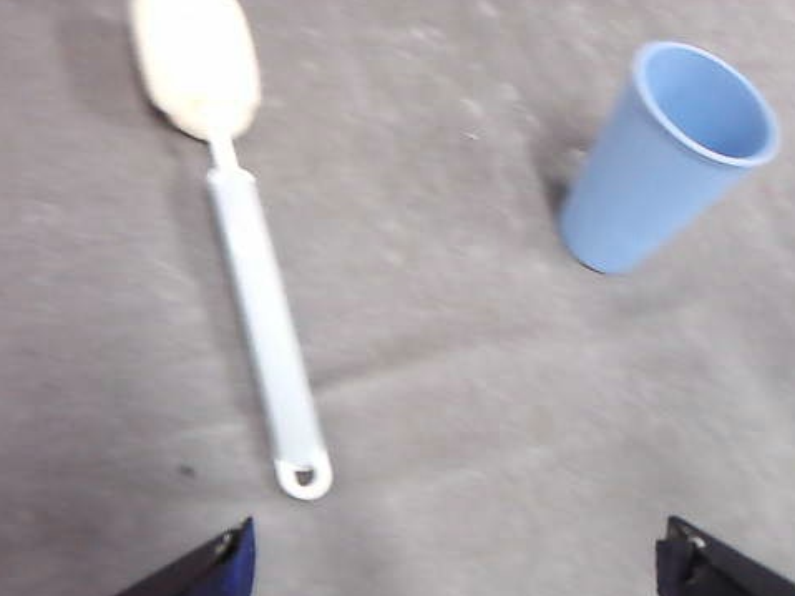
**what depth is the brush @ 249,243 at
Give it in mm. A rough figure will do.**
345 mm

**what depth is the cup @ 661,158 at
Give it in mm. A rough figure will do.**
353 mm

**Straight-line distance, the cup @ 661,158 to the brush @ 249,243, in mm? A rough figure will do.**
195 mm

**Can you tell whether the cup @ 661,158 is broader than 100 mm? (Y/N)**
N

